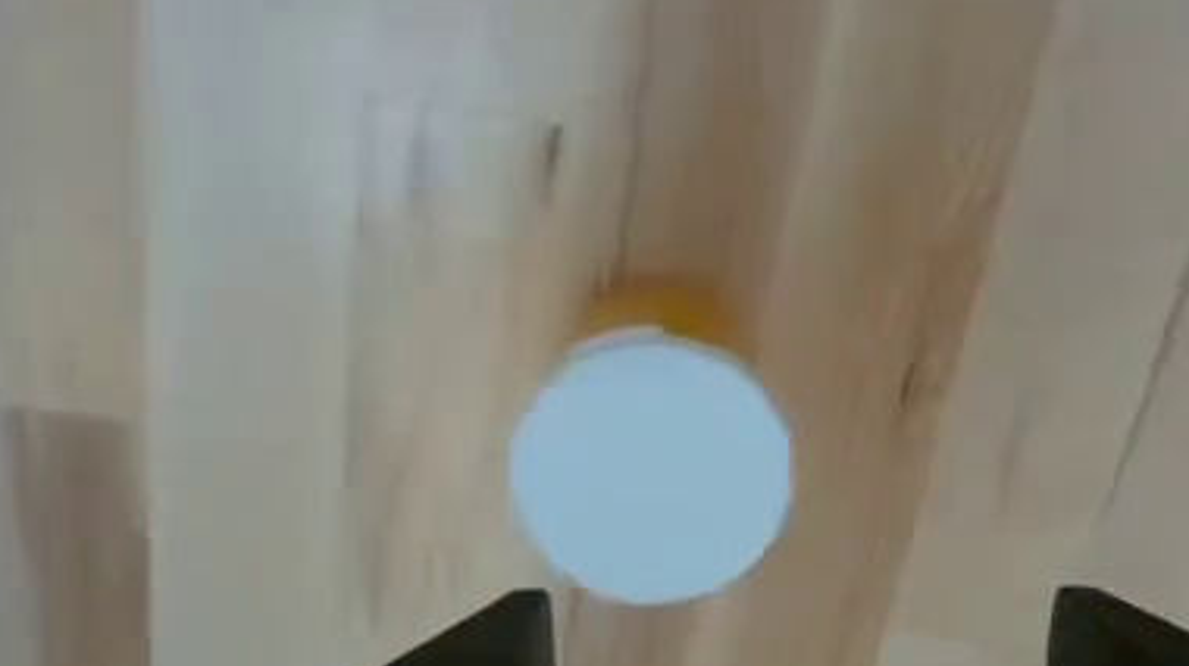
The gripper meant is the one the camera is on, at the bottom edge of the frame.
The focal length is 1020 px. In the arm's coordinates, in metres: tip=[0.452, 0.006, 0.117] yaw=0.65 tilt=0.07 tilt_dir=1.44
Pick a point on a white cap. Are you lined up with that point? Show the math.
White cap: pixel (655, 433)
Where the gripper would land: (769, 478)
Error right in the picture ≈ -0.018 m
Error up in the picture ≈ 0.008 m
Picture right, in the arm's axes = (cos(yaw), sin(yaw)) = (cos(0.65), sin(0.65)) = (0.796, 0.605)
Picture up, in the arm's axes = (-sin(yaw), cos(yaw)) = (-0.605, 0.796)
Move = error right × picture right + error up × picture up = -0.018 × (0.796, 0.605) + 0.008 × (-0.605, 0.796) = (-0.019, -0.005) m
New position = tip + move = (0.452, 0.006) + (-0.019, -0.005) = (0.433, 0.001) m
Distance to move = √((-0.019)² + (-0.005)²) = 0.01965 m
Lined up (within 0.02 m)? 0.01965 < 0.02, so yes
